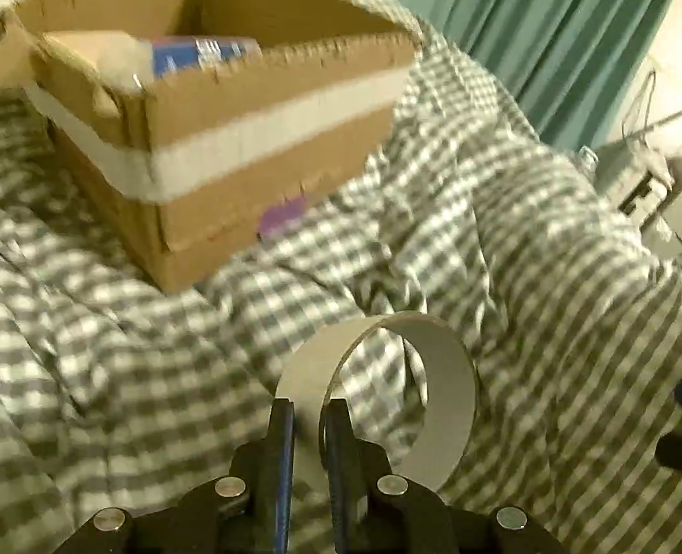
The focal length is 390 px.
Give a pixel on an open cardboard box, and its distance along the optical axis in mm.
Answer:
(256, 174), 220 mm

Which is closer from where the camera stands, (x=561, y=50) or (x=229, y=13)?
(x=229, y=13)

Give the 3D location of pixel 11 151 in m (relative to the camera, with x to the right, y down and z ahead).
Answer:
(-0.297, -0.125, 0.250)

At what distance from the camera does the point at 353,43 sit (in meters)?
0.199

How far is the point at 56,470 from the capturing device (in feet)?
0.476

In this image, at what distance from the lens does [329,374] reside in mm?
121

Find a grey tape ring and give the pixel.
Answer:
(440, 385)

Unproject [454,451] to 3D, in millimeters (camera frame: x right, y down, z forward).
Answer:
(56, 82, 167)

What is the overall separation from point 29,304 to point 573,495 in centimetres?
37.3

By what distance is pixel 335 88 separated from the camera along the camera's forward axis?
0.215 metres

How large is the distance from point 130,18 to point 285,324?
358 millimetres

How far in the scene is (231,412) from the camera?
0.207 m

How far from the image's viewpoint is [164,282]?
0.233 metres

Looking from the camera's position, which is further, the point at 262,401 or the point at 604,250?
the point at 604,250

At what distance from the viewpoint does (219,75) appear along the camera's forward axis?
150mm

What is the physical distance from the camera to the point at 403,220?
1.148ft

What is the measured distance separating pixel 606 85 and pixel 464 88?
70.09 inches

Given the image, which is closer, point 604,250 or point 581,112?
point 604,250

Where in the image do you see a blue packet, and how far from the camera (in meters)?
[199,54], 0.172 meters

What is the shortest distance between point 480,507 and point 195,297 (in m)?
0.242
